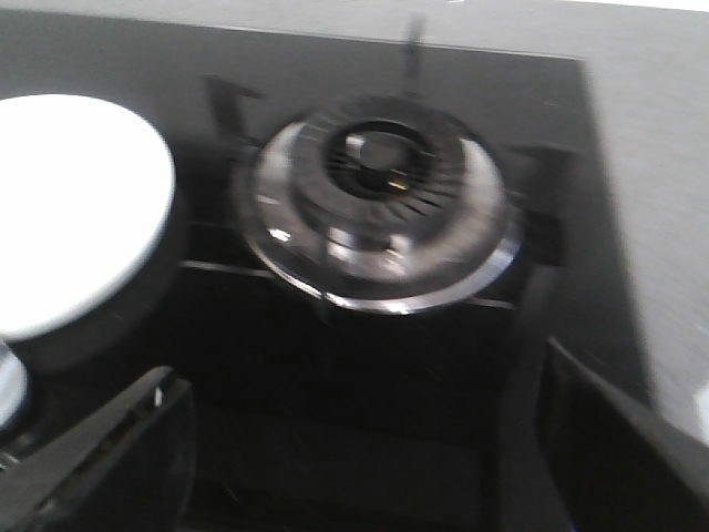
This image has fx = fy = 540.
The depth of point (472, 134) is fifteen inches.
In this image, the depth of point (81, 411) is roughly ten inches.
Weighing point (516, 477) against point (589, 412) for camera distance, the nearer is point (589, 412).
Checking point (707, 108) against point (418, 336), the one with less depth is point (418, 336).
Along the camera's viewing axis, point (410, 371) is eleven inches out.
